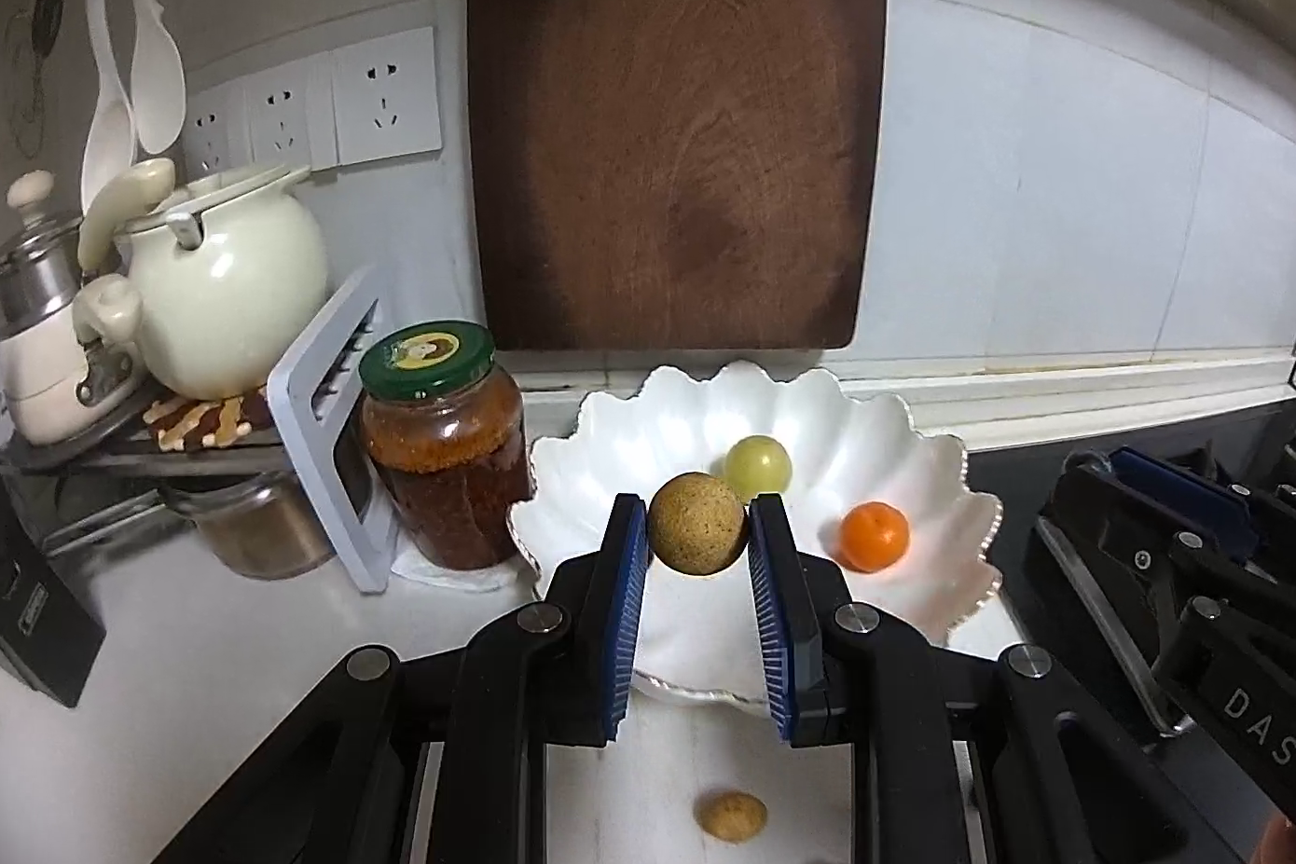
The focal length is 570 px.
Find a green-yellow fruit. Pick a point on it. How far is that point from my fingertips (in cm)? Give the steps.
Where the fingertips would meet: pixel (695, 513), depth ≈ 13.1 cm
Green-yellow fruit: pixel (695, 519), depth ≈ 11.4 cm
Ahead = object depth - fingertip depth = 11.4 - 13.1 = -1.7 cm
Right of the fingertips ≈ 0.0 cm
Down from the fingertips ≈ -0.3 cm
Total distance = √(ahead² + right² + down²) = √((-1.7)² + 0.0² + (-0.3)²) = 1.7 cm
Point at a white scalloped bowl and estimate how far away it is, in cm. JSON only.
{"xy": [855, 452], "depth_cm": 41.3}
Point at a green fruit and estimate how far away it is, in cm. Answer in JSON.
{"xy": [757, 464], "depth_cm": 37.9}
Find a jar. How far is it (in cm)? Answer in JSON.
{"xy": [441, 414], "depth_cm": 28.7}
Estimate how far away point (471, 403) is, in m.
0.298
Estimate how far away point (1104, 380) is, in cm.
49.0
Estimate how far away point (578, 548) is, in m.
0.331
